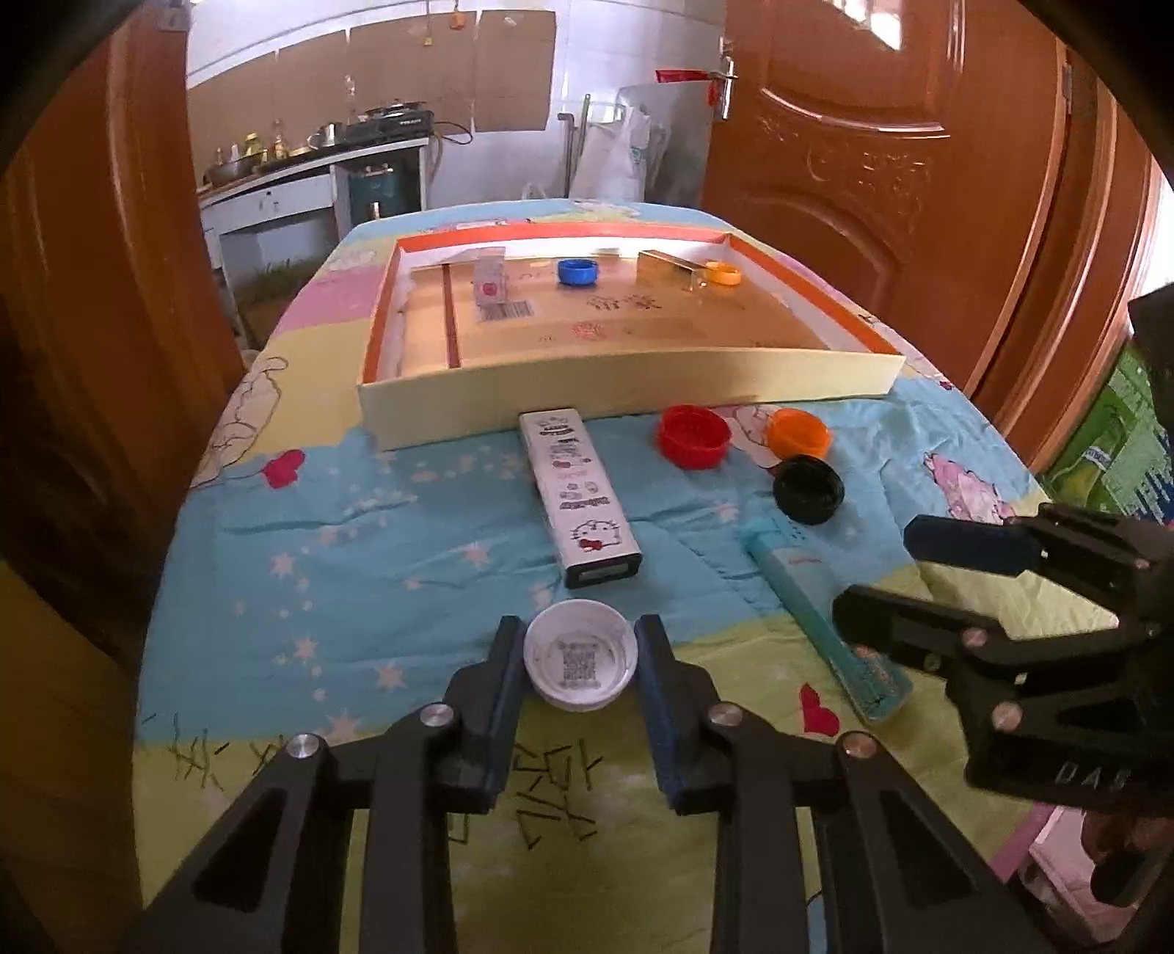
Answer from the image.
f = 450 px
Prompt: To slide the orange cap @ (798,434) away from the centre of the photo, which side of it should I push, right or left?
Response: left

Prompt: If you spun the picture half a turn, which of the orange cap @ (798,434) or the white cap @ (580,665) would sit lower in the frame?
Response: the orange cap

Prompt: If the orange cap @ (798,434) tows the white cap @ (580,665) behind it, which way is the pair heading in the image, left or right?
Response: right

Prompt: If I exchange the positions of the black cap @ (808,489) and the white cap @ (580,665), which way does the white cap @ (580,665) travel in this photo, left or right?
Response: right

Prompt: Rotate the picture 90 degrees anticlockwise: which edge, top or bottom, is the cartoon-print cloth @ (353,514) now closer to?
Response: bottom

